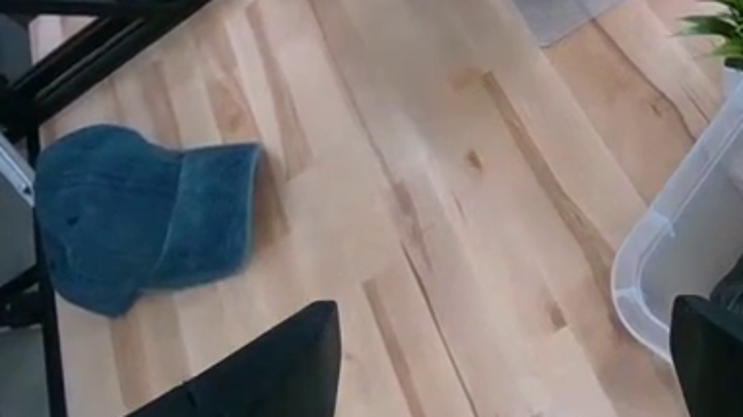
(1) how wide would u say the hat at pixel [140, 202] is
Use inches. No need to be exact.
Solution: It's about 7 in across.
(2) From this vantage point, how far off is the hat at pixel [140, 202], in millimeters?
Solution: About 541 mm from the camera.
